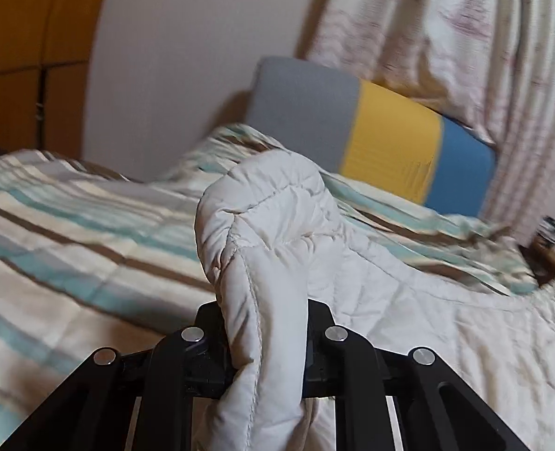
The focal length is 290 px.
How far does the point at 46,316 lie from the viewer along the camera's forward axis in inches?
8.88

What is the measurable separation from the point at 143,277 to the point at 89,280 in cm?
7.1

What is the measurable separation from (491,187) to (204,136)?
143.5 cm

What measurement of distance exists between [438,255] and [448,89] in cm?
69.4

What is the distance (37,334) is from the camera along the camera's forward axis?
0.665 ft

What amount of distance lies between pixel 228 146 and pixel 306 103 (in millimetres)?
344

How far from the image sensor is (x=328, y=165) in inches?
39.45

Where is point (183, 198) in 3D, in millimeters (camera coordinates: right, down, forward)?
(-171, -49, 505)

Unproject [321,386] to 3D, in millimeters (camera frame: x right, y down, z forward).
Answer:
(12, 43, 68)

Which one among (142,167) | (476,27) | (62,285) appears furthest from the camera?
(142,167)

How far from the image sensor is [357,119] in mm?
962

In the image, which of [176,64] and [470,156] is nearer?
[470,156]

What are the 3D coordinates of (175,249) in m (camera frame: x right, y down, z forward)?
(-0.143, 0.034, 0.388)

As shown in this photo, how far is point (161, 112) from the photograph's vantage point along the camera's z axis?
126.3 cm

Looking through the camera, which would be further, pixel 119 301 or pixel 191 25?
pixel 191 25

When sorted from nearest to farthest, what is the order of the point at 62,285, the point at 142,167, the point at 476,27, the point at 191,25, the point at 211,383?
1. the point at 211,383
2. the point at 62,285
3. the point at 476,27
4. the point at 191,25
5. the point at 142,167

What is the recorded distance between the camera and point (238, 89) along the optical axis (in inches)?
47.02

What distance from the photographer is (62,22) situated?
75.1 centimetres

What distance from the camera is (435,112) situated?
103.8 cm

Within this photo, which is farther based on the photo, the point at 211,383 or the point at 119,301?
the point at 119,301

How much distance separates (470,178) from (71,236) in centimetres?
137.4

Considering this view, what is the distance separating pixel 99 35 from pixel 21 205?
1.304 meters

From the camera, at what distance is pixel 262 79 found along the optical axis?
36.33 inches
